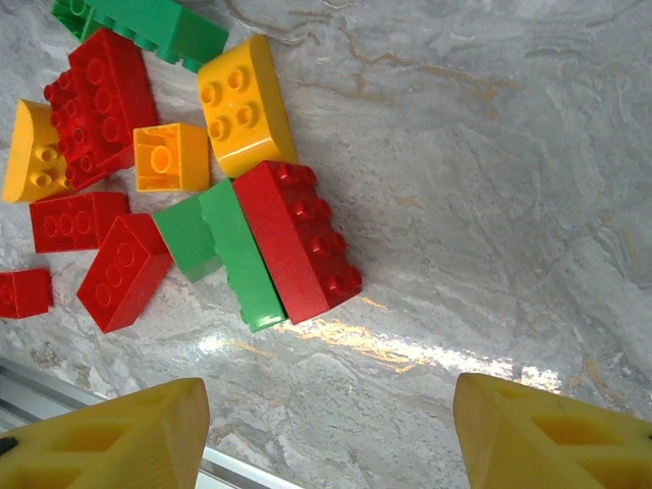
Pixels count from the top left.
Excluding the object nearer the left edge of the view, which one remains, the loose legos at <296, 246> or the small red brick at <22, 293>?
The loose legos

An arrow in the image starts at the small red brick at <22, 293> and ends at the loose legos at <296, 246>. Ignoring vertical movement, which way does it point, left or right?
Right

